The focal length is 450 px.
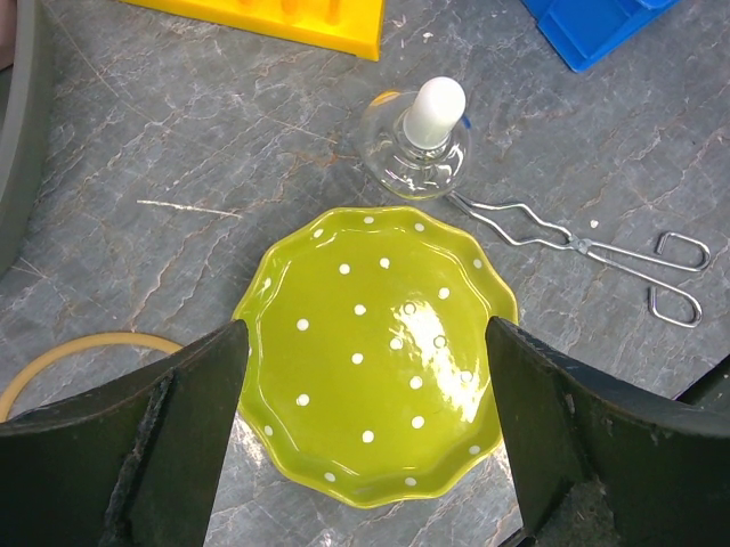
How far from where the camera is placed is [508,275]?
339 mm

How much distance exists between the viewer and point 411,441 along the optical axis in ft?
0.98

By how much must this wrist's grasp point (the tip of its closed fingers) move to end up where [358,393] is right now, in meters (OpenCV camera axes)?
(-0.007, 0.060, 0.148)

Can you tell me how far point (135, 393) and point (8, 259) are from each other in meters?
0.25

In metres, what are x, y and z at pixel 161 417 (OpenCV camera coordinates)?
(-0.042, 0.028, 0.088)

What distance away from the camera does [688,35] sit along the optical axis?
1.332ft

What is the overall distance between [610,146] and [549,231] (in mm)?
99

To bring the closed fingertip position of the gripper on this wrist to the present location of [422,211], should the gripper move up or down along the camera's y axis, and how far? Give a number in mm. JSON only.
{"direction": "up", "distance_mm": 63}

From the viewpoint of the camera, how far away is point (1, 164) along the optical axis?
0.23 meters

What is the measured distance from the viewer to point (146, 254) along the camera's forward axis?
0.974ft

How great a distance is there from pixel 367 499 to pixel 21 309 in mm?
249

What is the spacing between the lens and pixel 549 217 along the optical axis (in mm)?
353

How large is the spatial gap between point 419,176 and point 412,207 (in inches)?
1.20

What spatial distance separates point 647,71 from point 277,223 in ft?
1.15

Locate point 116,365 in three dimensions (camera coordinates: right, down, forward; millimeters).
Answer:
(-163, 58, 284)

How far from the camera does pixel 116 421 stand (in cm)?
7.3

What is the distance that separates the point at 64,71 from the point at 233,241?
16.6 centimetres

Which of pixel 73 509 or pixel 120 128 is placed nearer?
pixel 73 509

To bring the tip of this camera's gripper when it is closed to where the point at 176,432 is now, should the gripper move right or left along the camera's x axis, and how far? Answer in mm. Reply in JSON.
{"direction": "left", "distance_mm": 40}

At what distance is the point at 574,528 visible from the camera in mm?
87

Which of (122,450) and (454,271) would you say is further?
(454,271)

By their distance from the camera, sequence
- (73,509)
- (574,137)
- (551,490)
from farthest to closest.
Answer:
1. (574,137)
2. (551,490)
3. (73,509)

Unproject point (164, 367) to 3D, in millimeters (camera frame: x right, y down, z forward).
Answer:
(-47, 21, 101)

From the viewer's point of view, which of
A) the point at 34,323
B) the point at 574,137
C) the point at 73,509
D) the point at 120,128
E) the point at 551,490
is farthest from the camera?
the point at 574,137

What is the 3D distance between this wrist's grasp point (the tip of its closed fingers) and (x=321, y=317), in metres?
0.15

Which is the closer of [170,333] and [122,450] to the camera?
[122,450]

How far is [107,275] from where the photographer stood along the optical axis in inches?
11.46
